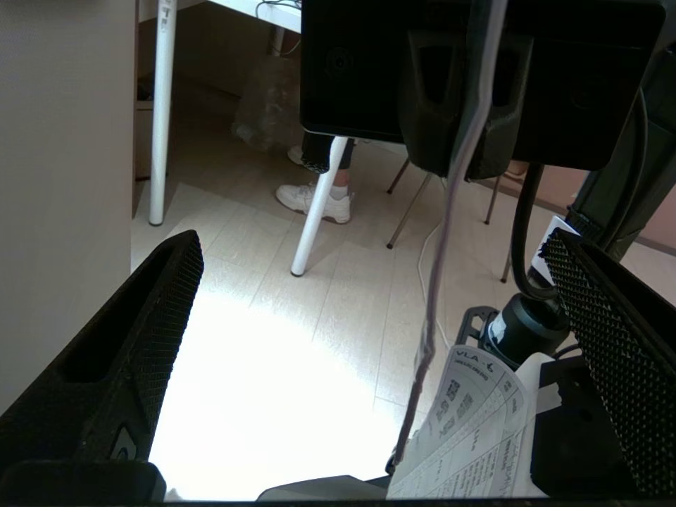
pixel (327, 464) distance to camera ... 1.015 metres
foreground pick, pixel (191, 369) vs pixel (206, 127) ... Pixel (191, 369)
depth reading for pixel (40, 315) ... 0.391 metres
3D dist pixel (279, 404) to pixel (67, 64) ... 0.920 metres
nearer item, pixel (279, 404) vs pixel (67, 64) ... Pixel (67, 64)
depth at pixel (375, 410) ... 1.162 metres
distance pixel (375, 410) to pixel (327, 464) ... 0.202 metres
